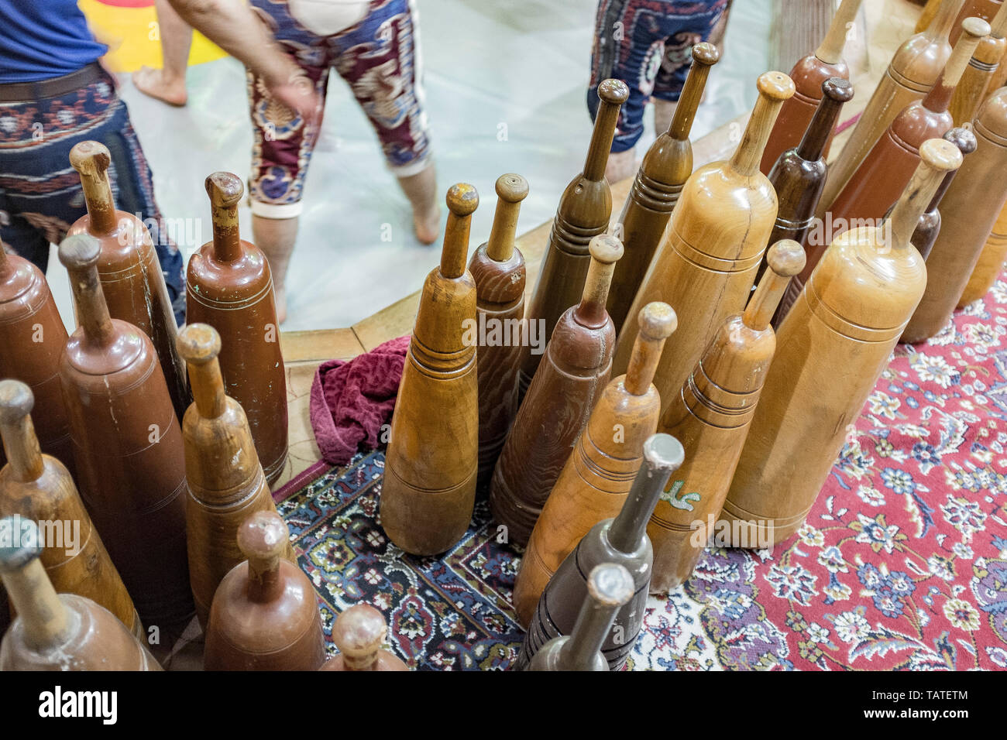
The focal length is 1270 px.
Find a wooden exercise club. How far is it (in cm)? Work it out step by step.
Pixel: (830, 359)
Edges: (736, 544), (939, 139)
Size in the image = √((939 − 736)² + (544 − 139)²) = 453 px
True size ≈ 66.4 cm
Depth = focal length × true size / size in the image = 1270 × 66.4 / 453 = 186.2 cm
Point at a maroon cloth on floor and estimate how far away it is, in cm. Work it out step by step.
Pixel: (355, 400)
Edges: (322, 458), (407, 334)
Size in the image = √((407 − 322)² + (458 − 334)²) = 150 px
True size ≈ 26.7 cm
Depth = focal length × true size / size in the image = 1270 × 26.7 / 150 = 226.1 cm
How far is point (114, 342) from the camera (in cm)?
164.4
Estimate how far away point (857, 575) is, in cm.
210.8
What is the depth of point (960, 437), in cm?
231.8
